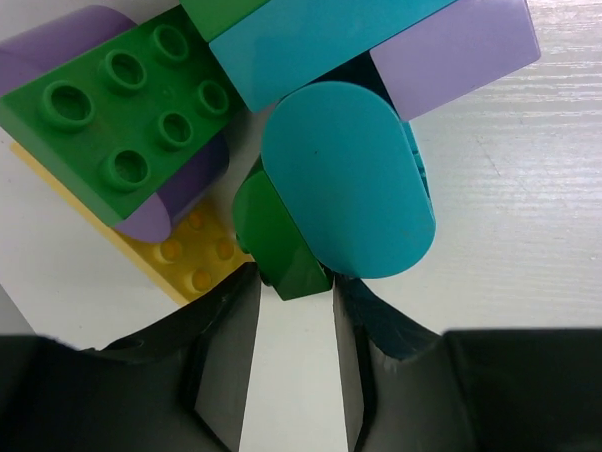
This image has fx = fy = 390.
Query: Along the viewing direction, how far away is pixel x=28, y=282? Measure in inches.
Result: The camera is 8.3 in from pixel x=28, y=282.
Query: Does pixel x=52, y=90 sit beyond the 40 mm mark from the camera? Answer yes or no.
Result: Yes.
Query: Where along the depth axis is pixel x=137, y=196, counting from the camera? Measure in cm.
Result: 8.8 cm or so.
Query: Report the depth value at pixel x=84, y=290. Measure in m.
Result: Depth: 0.208 m.
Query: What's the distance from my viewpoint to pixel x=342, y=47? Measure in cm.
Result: Somewhere near 8.7 cm.
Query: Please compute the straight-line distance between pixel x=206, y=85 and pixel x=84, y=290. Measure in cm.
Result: Close to 15.6 cm.
